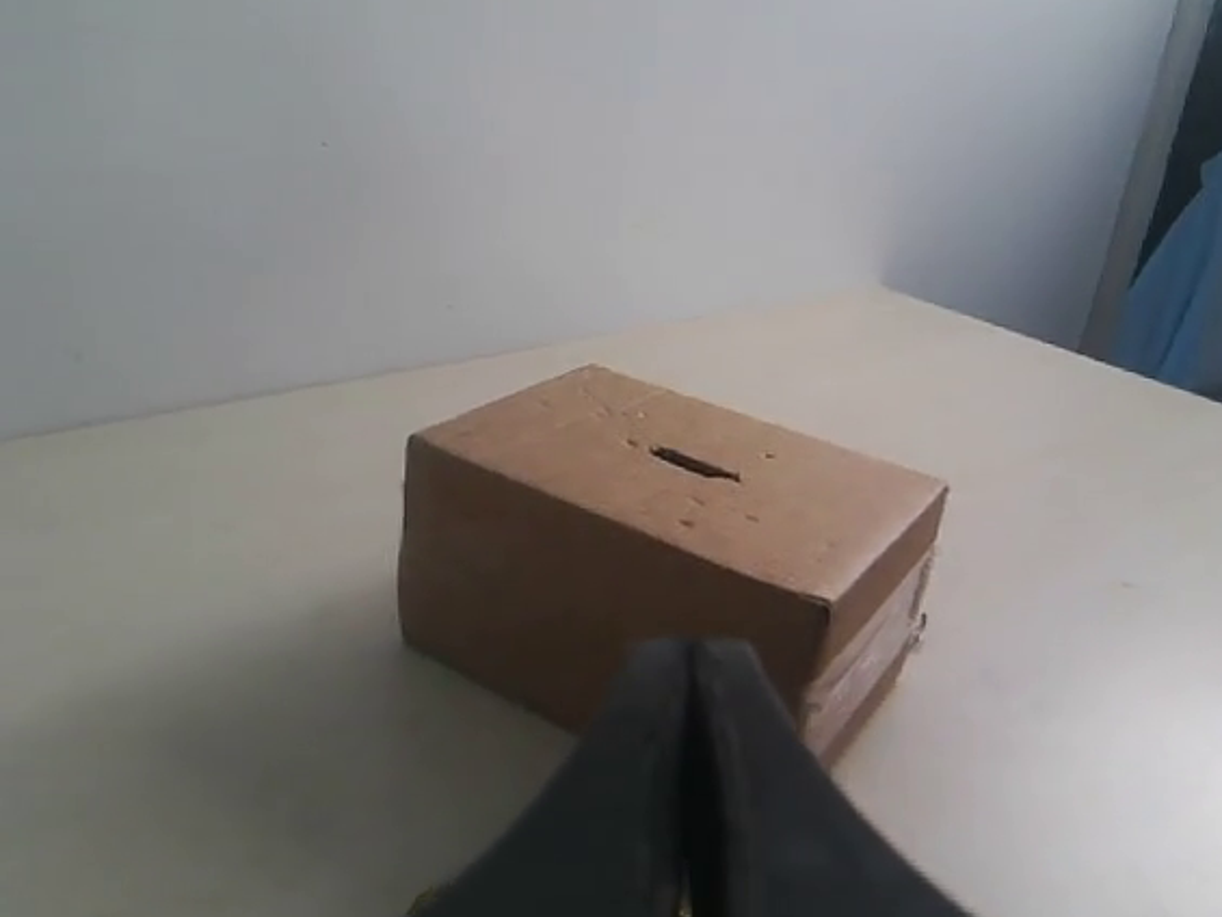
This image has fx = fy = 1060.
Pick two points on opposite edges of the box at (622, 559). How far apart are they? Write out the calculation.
Actual size: about 23.5 cm
Opposite edges: (405, 488), (908, 654)
Size in pixels = sqrt((908 - 405)^2 + (654 - 488)^2) = 530 px
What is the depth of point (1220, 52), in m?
1.788
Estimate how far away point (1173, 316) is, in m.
1.926
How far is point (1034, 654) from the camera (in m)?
0.535
